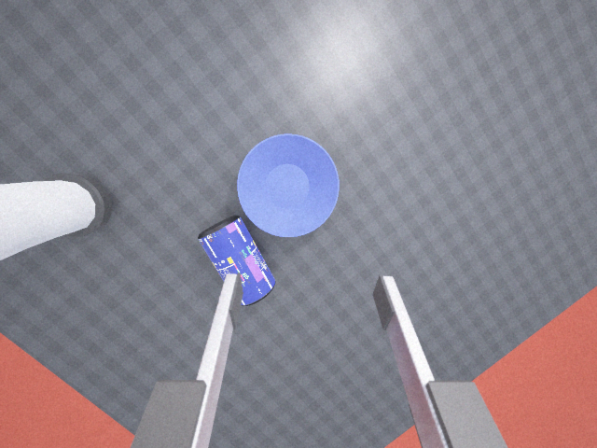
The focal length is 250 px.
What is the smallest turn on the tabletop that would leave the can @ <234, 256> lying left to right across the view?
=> ~64°
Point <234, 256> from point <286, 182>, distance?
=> ~5.3 inches
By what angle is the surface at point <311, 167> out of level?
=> ~41°
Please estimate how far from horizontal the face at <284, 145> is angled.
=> ~44°
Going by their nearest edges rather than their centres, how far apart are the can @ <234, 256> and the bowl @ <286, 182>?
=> ~0.5 inches
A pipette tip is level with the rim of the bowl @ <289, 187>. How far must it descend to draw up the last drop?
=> ~1.3 inches
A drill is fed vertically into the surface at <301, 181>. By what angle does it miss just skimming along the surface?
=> ~90°
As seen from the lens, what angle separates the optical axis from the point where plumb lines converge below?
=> ~13°
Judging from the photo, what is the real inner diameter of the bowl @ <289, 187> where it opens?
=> ~5.5 inches
